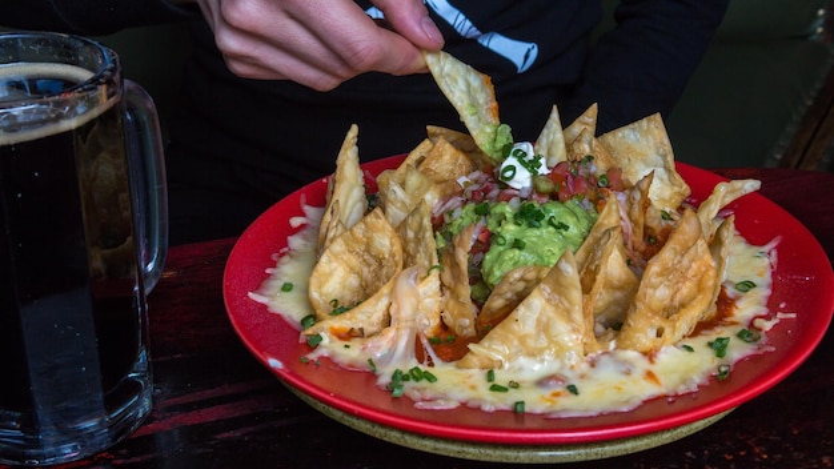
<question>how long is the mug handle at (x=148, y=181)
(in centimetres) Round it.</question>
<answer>I'd put the mug handle at (x=148, y=181) at 9 cm.</answer>
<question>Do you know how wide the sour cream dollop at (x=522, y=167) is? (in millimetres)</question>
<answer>I'd say 21 mm.</answer>
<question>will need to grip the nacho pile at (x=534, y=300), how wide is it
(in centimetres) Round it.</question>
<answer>Looks like 18 cm.</answer>
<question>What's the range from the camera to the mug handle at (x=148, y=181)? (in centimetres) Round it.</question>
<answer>Roughly 70 cm from the viewpoint.</answer>
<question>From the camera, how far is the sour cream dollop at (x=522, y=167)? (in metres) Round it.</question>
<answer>It's roughly 0.73 m from the lens.</answer>
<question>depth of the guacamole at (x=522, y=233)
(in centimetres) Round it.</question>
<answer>I'd estimate 69 cm.</answer>
